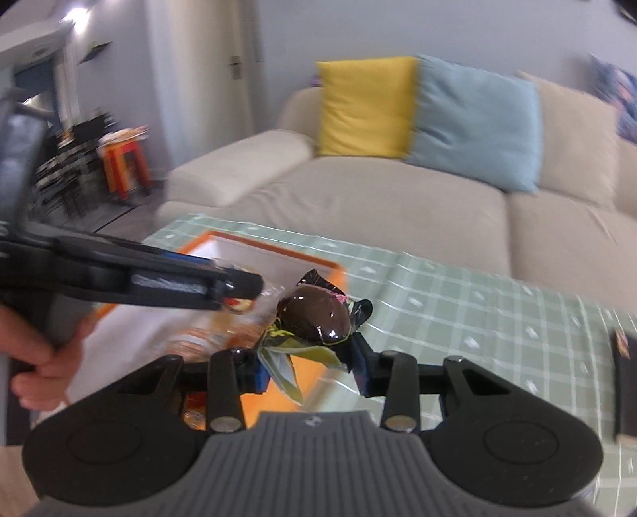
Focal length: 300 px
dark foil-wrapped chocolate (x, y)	column 317, row 320
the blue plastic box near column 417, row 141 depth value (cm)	Not in view.
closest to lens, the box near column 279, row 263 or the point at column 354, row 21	box near column 279, row 263
